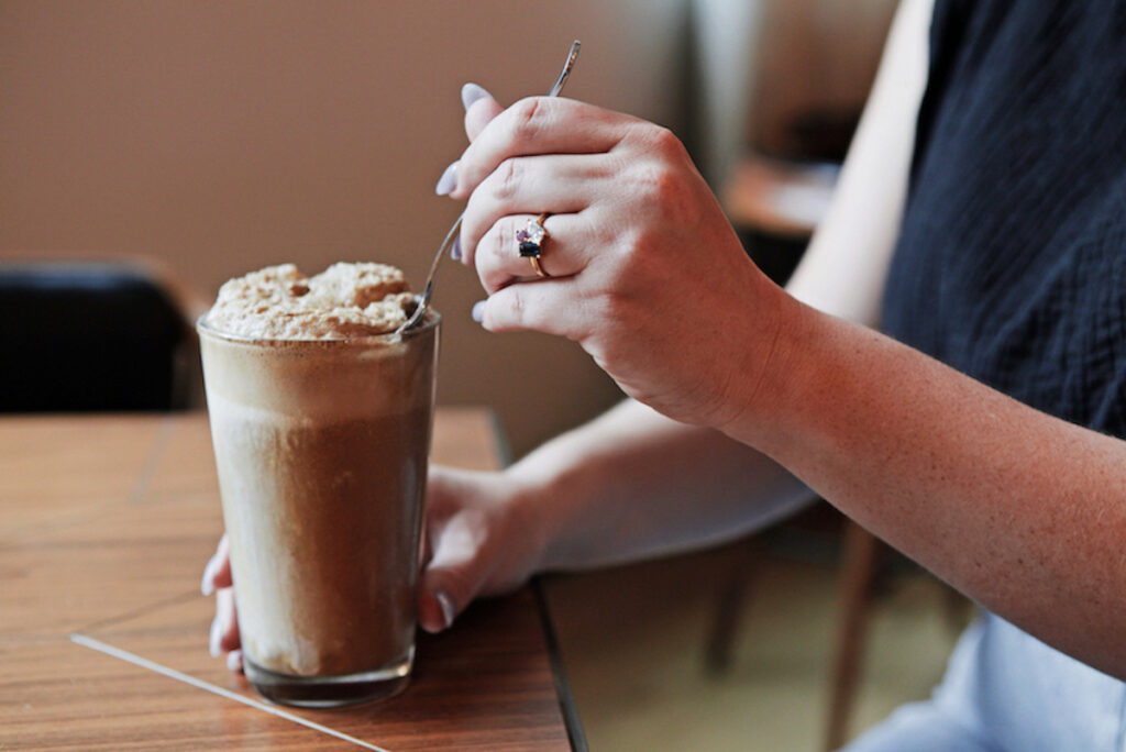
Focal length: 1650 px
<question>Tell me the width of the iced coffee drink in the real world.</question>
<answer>7.6cm.</answer>
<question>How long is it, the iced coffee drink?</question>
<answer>15.9cm.</answer>
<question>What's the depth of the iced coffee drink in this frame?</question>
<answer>60.2cm.</answer>
